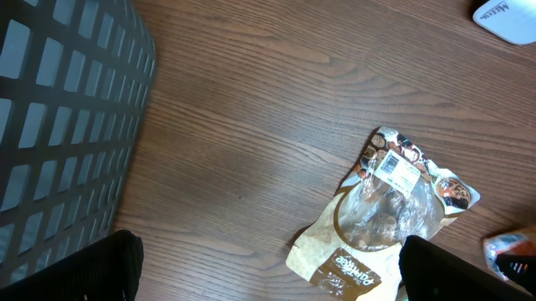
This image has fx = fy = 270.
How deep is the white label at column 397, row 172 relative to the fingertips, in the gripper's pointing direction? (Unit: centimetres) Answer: roughly 22.8 cm
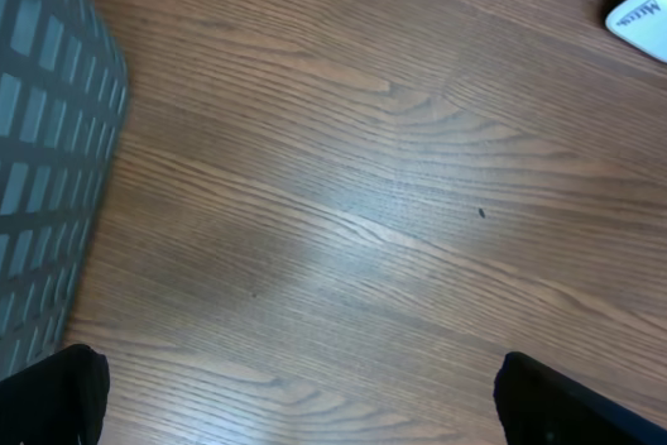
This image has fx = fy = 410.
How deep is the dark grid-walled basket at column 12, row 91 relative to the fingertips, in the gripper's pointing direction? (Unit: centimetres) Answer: roughly 11.9 cm
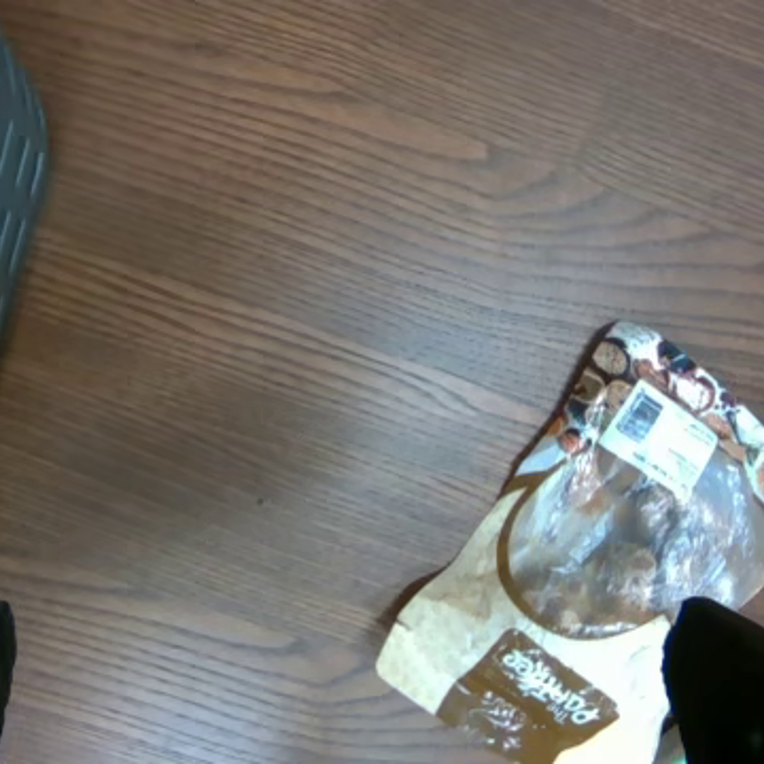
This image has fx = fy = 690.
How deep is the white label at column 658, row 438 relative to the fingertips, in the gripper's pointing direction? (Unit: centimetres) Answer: roughly 22.8 cm
